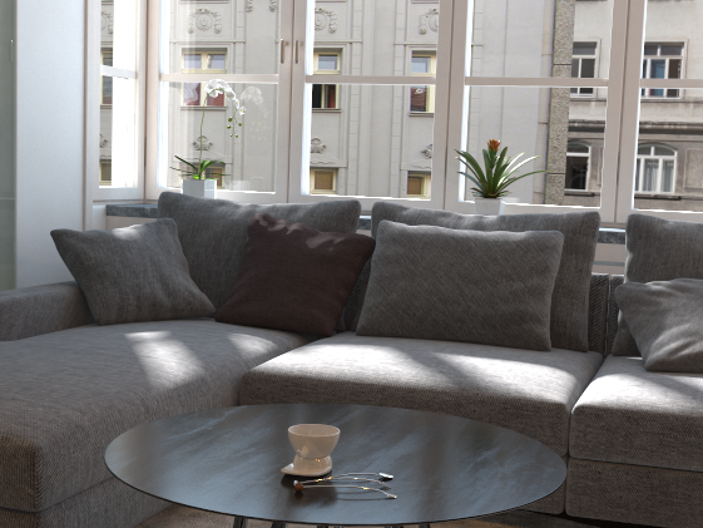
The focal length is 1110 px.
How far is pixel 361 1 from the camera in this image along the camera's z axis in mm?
62495

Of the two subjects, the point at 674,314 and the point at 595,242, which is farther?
the point at 595,242

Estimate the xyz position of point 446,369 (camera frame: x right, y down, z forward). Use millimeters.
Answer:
(276, 305, 3201)

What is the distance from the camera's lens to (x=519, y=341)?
11.7 ft

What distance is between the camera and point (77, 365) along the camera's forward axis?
118 inches

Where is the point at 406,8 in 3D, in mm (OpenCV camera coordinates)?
(3051, -14082, 61587)

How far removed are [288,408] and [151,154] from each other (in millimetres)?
2772

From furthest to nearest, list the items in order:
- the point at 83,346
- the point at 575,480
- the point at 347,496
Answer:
the point at 83,346 > the point at 575,480 > the point at 347,496

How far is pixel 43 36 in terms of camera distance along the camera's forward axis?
4.20 meters

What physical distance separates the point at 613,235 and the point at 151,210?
189 cm

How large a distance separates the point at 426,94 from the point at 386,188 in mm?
5650

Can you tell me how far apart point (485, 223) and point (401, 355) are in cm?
76

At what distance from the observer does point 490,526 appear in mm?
3108

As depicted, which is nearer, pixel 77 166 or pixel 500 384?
pixel 500 384

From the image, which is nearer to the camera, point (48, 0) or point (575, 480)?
point (575, 480)

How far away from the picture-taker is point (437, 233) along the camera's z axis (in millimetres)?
3811

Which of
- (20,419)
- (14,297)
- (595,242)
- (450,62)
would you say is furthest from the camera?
(450,62)

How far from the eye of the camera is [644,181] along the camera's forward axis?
57524 mm

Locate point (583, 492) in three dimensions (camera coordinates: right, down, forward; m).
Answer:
(0.62, 0.61, 2.92)

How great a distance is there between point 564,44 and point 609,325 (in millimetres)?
56545

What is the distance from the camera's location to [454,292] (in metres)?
3.68

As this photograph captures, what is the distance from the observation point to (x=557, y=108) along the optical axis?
58.5 meters

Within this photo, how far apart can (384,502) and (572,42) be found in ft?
192
